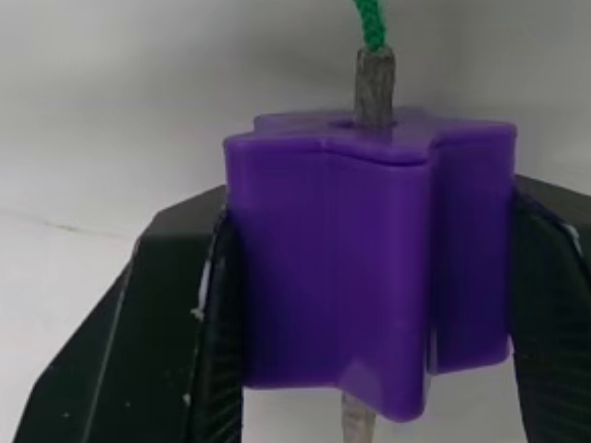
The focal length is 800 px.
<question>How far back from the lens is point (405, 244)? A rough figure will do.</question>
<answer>3 inches</answer>
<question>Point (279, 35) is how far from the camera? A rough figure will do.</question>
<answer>4 inches</answer>
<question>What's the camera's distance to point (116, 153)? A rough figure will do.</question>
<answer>4 inches</answer>
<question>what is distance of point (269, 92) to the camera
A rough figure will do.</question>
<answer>4 inches</answer>
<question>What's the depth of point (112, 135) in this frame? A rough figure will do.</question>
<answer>4 inches</answer>
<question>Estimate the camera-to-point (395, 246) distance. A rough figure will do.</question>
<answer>3 inches</answer>
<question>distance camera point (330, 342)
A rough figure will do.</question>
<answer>3 inches</answer>
